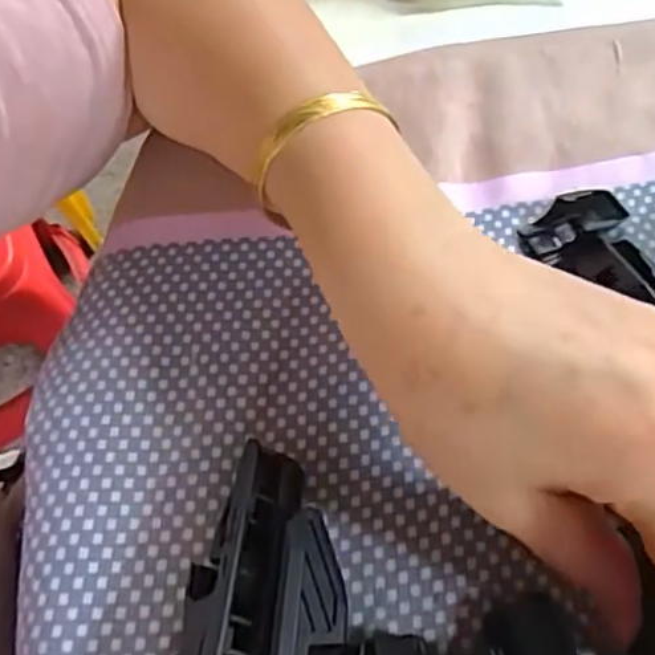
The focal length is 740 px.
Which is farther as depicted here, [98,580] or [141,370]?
[141,370]

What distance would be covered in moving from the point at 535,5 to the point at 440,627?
0.835 ft

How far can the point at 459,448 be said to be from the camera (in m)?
0.183

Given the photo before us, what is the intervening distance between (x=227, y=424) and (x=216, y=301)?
0.045 metres

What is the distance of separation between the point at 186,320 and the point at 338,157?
8.9cm

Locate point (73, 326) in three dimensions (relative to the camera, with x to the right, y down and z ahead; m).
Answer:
(-0.090, -0.003, 0.276)

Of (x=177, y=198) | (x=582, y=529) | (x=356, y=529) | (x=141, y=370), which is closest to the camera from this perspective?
(x=582, y=529)

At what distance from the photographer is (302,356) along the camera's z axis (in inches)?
10.26

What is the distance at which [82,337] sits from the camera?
272 mm

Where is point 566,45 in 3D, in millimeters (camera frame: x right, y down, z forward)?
(107, -126, 310)

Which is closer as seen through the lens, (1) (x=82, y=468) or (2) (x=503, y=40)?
(1) (x=82, y=468)

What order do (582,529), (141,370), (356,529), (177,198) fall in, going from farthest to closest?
(177,198)
(141,370)
(356,529)
(582,529)

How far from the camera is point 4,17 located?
23.1cm

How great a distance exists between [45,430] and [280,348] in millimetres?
80

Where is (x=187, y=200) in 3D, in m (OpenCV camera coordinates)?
(-0.055, -0.051, 0.292)

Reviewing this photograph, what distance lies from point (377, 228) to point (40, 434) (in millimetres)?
138

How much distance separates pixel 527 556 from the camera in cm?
22.9

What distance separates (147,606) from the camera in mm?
234

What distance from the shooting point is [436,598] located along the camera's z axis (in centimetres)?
22.6

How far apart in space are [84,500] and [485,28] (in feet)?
0.810

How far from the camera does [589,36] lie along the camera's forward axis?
12.29 inches

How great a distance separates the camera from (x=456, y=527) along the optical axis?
23.3 cm

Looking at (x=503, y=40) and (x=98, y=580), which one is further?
(x=503, y=40)
